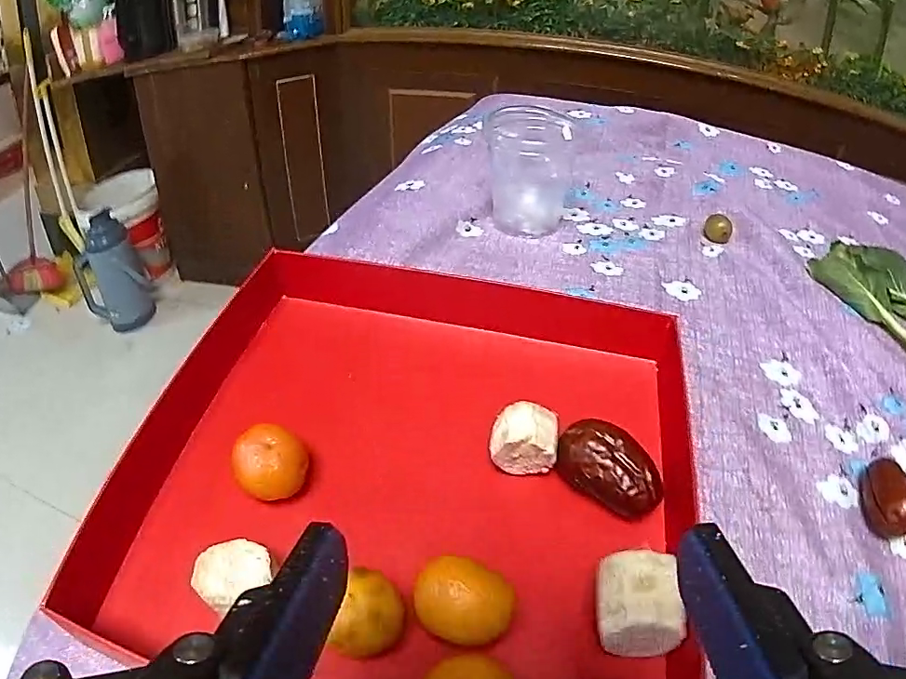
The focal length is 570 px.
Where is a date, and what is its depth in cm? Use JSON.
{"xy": [601, 459], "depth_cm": 23.9}
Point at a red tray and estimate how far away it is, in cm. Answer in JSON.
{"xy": [388, 367], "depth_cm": 29.8}
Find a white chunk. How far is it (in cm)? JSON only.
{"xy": [642, 619], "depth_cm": 18.1}
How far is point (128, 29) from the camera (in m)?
1.07
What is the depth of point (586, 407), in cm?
29.5
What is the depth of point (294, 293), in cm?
32.8
